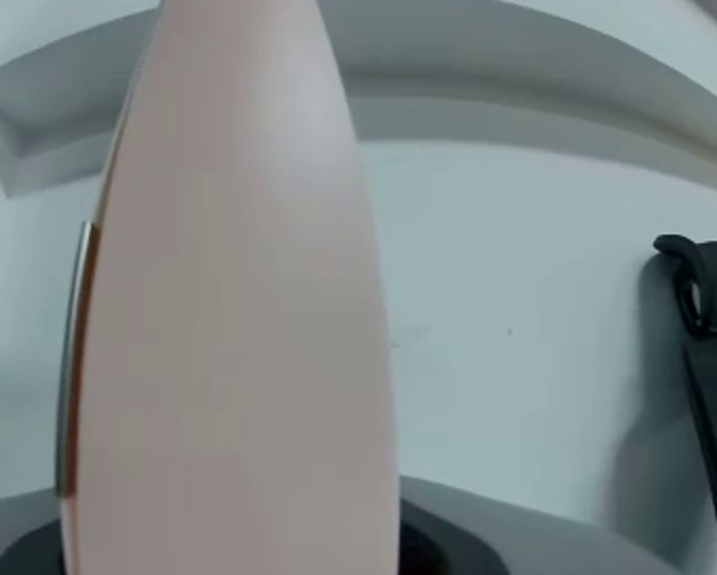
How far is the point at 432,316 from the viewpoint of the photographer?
39.9 centimetres

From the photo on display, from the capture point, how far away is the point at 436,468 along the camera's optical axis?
346 mm

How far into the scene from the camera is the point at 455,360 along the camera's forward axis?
1.274 feet

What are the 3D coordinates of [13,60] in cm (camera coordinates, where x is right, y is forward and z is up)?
(-46.9, 23.5, 37.0)

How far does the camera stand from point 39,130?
36.2 centimetres

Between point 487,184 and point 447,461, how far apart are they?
0.373 meters

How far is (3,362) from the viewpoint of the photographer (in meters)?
0.254

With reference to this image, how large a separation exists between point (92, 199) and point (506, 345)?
0.607 m

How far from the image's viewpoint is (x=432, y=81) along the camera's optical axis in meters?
0.530

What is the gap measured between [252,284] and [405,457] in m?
0.346

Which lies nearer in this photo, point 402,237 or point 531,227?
point 402,237

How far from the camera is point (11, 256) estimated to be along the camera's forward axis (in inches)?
11.74

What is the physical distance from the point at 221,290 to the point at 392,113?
0.516 metres

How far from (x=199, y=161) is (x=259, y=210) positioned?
2.0cm

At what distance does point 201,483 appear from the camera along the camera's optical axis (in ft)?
0.146

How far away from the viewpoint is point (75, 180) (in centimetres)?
35.7

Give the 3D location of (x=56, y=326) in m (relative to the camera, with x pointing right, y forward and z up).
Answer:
(-0.389, 0.291, -0.049)

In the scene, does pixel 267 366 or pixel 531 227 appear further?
pixel 531 227

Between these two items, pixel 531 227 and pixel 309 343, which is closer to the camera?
pixel 309 343

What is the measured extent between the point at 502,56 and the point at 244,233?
2.137ft

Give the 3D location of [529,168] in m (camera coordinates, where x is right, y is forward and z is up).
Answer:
(0.280, 0.508, 0.186)
